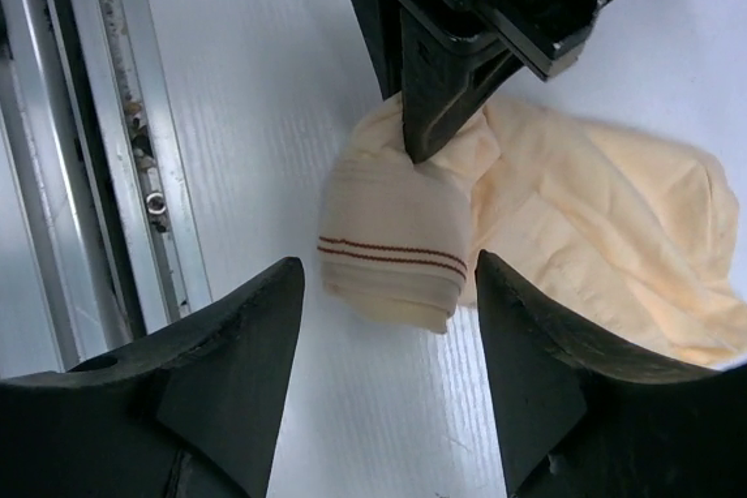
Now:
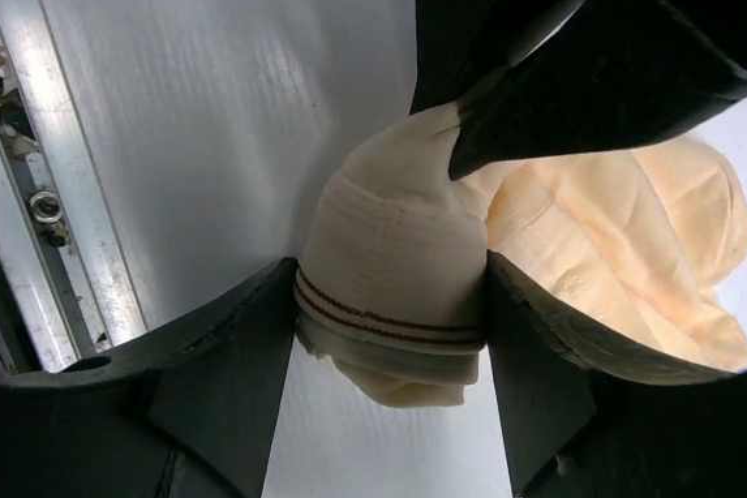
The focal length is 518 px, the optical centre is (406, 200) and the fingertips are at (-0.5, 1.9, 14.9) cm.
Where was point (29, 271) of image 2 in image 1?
[142, 250]
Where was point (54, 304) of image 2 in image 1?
[155, 275]
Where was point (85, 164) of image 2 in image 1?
[180, 174]
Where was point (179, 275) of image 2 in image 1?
[236, 259]
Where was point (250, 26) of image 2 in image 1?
[288, 78]
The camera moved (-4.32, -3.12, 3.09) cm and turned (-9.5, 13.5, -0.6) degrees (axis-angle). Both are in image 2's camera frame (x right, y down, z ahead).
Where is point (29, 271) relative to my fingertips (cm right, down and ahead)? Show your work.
Match in image 1: (142, 250)
Lens distortion: small
Without the rotation = (142, 250) rotated by (9.5, -13.5, 0.6) degrees = (-36, 161)
Parallax in y = 161 - 271 = -110 px
Pixels from centre = 161 - 200 = -39 px
Depth = (focal length · move down - pixels from centre · move ahead) / parallax = (518 · (-3.12) - (-39) · 3.09) / (-110) = (-1616.16 - (-120.51)) / (-110) = -1495.65 / (-110) = 13.6 cm
Right of the camera ≈ -10.1 cm
Down from the camera ≈ 1.9 cm
From the fingertips = (right, down, depth) - fingertips = (-10.1, 1.9, 13.6) - (-0.5, 1.9, 14.9) = (-9.6, 0.0, -1.3) cm
Would closing now pinch that exact spot? no
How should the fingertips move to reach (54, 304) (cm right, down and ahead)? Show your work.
Match in image 1: (155, 275)
Lens distortion: small
Without the rotation = (155, 275) rotated by (9.5, -13.5, 0.6) degrees = (-15, 190)
Parallax in y = 190 - 304 = -114 px
Pixels from centre = 190 - 200 = -10 px
Depth = (focal length · move down - pixels from centre · move ahead) / parallax = (518 · (-3.12) - (-10) · 3.09) / (-114) = (-1616.16 - (-30.9)) / (-114) = -1585.26 / (-114) = 13.9 cm
Right of the camera ≈ -9.6 cm
Down from the camera ≈ 2.8 cm
From the fingertips = (right, down, depth) - fingertips = (-9.6, 2.8, 13.9) - (-0.5, 1.9, 14.9) = (-9.1, 0.9, -1.0) cm
Would closing now pinch that exact spot? no
